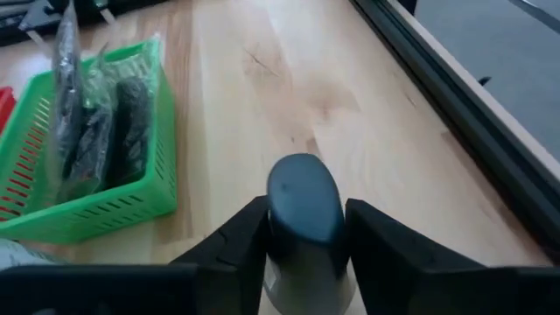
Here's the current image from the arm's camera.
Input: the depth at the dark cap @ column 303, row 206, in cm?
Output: 8.3 centimetres
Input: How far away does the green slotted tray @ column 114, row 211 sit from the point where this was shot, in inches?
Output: 7.0 inches
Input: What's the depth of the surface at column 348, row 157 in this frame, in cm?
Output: 21.0 centimetres
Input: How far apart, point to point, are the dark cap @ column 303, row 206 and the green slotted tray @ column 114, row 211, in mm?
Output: 147 millimetres
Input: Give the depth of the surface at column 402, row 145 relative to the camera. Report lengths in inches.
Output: 8.2 inches
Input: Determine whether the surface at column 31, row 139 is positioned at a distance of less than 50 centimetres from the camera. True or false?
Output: true
